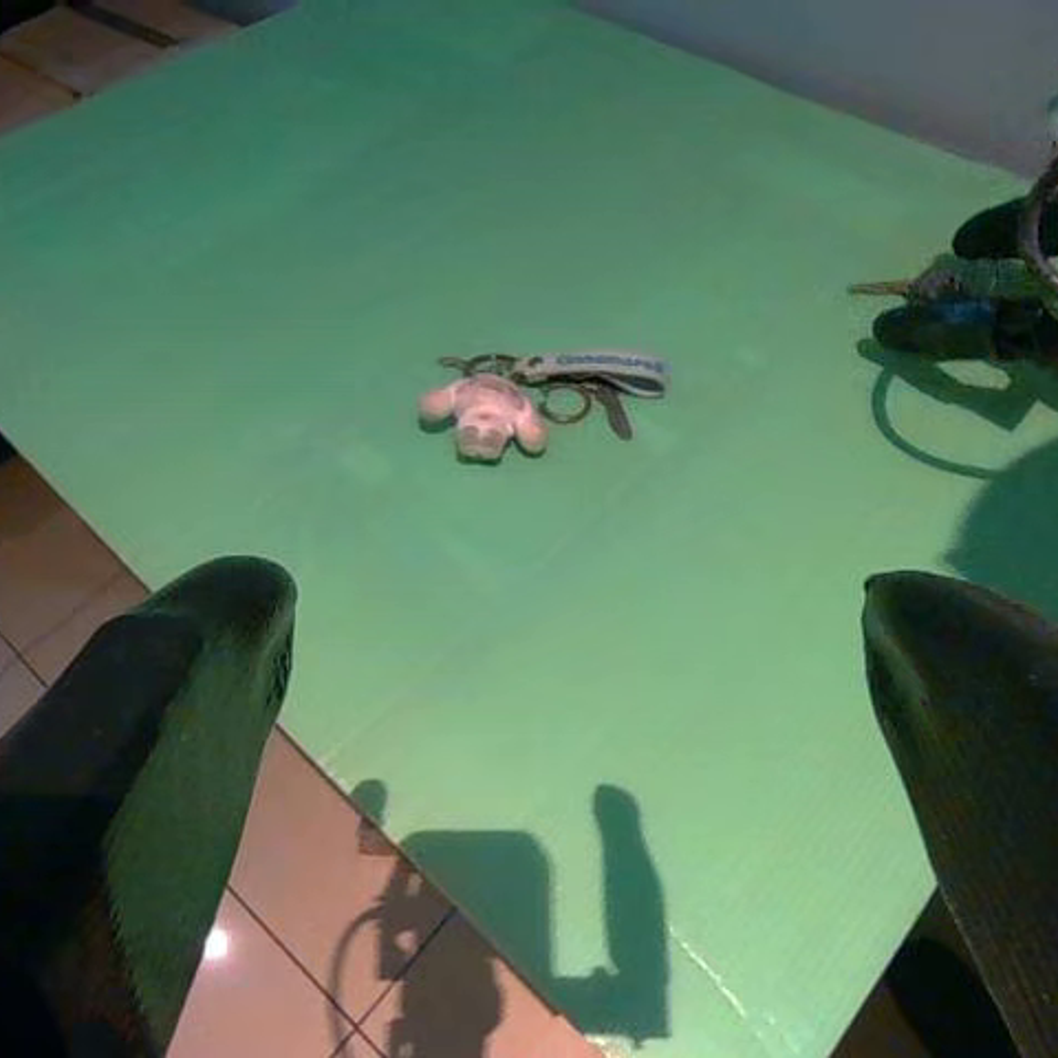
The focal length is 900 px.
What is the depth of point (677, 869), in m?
0.271
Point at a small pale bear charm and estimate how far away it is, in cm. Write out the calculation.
Location: (488, 406)
Endpoints: (473, 374), (491, 461)
Span in pixels = √((491 - 473)² + (461 - 374)²) = 89 px
Real span ≈ 3.5 cm
Depth = focal length · real span / span in pixels = 900 · 3.5 / 89 = 35.4 cm
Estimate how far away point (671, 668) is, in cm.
30.7
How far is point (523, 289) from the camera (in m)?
0.419
